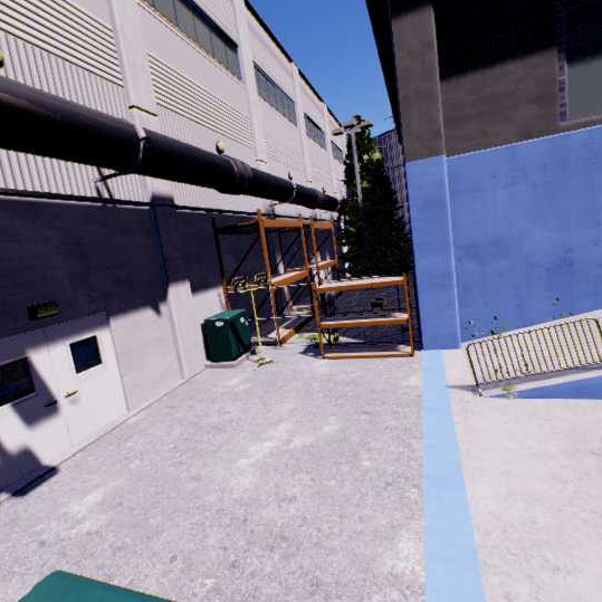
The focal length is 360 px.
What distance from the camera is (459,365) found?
28.4 feet

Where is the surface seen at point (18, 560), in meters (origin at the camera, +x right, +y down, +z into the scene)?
(-3.58, 3.28, 4.37)

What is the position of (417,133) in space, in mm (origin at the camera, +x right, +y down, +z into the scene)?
(2900, -4217, 9130)

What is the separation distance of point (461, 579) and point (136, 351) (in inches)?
310

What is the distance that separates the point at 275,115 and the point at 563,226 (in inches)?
617

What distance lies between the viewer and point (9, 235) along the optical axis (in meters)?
6.19

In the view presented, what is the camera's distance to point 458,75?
29.8ft

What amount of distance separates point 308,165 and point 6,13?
761 inches

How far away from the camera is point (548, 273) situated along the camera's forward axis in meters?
9.30

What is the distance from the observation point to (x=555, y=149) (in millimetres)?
8773

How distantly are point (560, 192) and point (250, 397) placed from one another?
29.3ft

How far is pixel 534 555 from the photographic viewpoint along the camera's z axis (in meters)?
3.65

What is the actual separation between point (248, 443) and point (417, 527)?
3.21 metres

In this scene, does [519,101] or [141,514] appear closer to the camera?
[141,514]

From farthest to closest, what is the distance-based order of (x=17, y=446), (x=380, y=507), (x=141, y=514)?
(x=17, y=446) > (x=141, y=514) > (x=380, y=507)

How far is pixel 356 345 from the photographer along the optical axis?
1120 cm

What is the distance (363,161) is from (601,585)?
79.8 ft

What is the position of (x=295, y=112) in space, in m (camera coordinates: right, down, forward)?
(-0.42, -12.41, 23.47)

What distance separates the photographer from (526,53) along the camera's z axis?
8.59m

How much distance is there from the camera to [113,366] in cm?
818

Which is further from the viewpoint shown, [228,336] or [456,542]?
[228,336]

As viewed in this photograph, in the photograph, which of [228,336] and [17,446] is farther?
[228,336]

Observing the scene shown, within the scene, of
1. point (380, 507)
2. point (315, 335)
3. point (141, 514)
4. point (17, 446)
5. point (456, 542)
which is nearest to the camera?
point (456, 542)
